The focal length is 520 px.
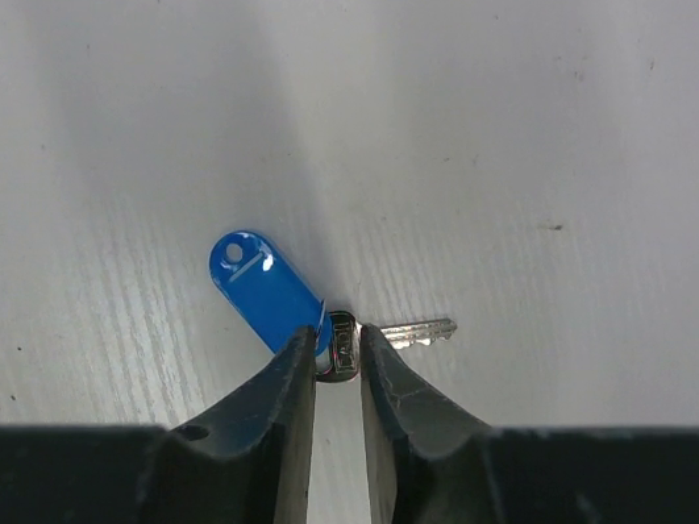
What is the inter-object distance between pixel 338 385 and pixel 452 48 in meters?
0.12

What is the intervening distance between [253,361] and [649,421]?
0.470 feet

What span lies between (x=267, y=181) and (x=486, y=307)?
8.4cm

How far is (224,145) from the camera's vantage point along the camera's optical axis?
0.533ft

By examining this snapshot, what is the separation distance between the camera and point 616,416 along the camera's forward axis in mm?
182

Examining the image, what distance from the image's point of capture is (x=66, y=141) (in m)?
0.16

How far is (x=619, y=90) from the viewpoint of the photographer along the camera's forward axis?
173 mm

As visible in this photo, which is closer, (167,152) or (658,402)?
(167,152)

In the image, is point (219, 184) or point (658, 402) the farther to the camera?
point (658, 402)

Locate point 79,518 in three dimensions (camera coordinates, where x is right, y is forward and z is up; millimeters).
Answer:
(-17, 31, -16)

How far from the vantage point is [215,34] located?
160 mm

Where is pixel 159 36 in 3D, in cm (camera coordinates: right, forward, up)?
(-5.8, 15.8, 6.9)

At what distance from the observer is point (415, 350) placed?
0.568ft

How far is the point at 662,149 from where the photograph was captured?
0.578ft

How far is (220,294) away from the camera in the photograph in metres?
0.17

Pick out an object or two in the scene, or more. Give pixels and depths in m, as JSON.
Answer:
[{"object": "blue tag", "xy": [261, 286], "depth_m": 0.161}, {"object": "silver key", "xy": [414, 335], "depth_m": 0.172}]

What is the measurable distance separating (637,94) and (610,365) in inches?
3.67

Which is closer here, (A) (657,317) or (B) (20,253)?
(B) (20,253)
